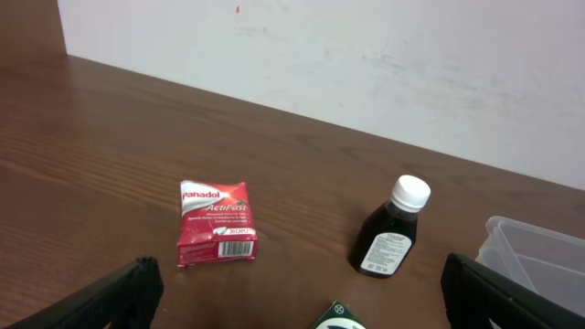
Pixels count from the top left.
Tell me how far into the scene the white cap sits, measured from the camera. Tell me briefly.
Its depth is about 255 mm.
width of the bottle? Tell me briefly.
47 mm or so.
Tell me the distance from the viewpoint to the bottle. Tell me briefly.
277 mm from the camera.
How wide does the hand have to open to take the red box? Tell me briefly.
64 mm wide.
